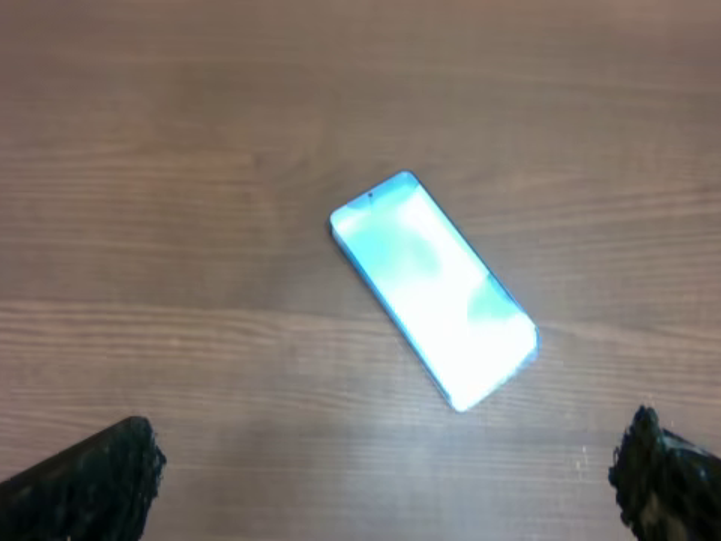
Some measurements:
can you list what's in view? there's a phone with a bright screen, a brown wood-grain surface, and two dark gripper fingers at the bottom corners.
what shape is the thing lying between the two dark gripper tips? it's a rectangle with rounded corners.
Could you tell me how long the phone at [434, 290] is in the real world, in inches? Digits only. 6.3
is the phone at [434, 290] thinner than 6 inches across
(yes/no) yes
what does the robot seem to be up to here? it looks like the open gripper is getting ready to pick something up off the wooden surface.
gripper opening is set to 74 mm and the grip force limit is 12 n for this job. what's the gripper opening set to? the gripper opening is set to 74 mm.
